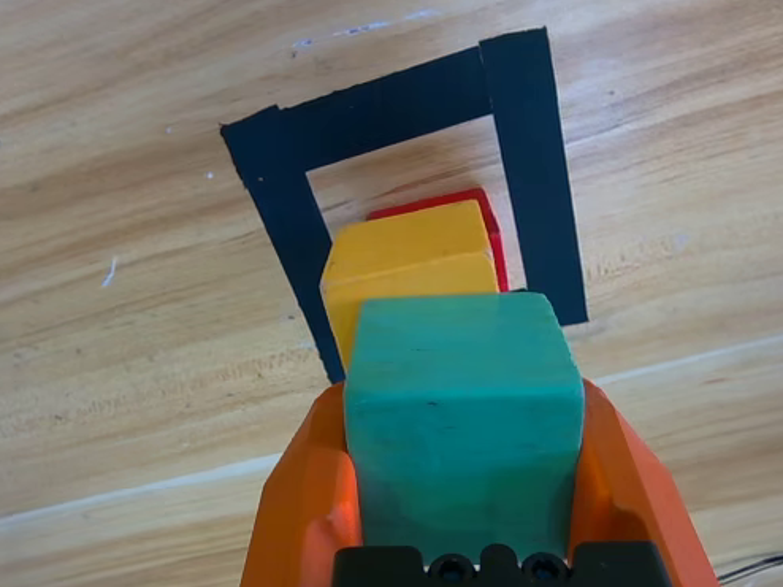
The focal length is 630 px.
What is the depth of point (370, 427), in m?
0.107
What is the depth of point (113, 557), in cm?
30.2
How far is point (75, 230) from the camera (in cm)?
21.0
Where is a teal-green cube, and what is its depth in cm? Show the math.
Position in the image: (466, 386)
Edges: (347, 431), (582, 422)
Span in pixels = sqrt((582 - 347)**2 + (431 - 422)**2) = 235 px
True span ~ 4.0 cm
Distance = focal length * true span / span in pixels = 630 * 4.0 / 235 = 10.7 cm
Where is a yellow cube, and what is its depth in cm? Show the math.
Position in the image: (430, 251)
Edges: (325, 304), (490, 249)
Span in pixels = sqrt((490 - 325)**2 + (304 - 249)**2) = 174 px
True span ~ 3.8 cm
Distance = focal length * true span / span in pixels = 630 * 3.8 / 174 = 13.8 cm
